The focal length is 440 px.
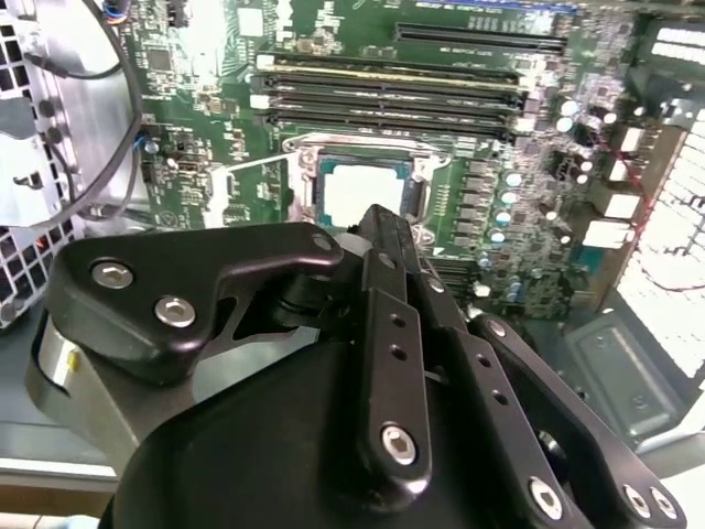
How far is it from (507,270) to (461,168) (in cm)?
8.7

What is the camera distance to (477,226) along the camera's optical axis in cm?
29.4

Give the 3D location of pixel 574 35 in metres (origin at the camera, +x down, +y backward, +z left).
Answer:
(-0.122, -0.233, -0.121)

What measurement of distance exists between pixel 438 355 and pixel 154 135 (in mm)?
242

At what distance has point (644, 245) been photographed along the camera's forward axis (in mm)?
249

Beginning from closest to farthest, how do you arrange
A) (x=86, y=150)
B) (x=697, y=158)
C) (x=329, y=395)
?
(x=329, y=395) → (x=697, y=158) → (x=86, y=150)

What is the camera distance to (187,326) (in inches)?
2.88

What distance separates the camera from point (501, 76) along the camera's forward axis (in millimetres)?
243

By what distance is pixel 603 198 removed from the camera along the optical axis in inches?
10.29

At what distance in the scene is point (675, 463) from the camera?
0.194 m

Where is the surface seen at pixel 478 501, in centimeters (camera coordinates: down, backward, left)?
(3.9, -7.0, -2.1)

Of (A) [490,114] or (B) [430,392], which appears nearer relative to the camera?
(B) [430,392]

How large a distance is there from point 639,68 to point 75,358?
0.291 meters

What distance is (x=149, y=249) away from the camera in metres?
0.085

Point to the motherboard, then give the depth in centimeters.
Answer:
(332, 27), 23.5 centimeters

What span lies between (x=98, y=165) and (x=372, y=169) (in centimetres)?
19.0

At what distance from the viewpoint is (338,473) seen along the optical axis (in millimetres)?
65

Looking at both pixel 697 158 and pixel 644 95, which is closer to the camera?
pixel 697 158
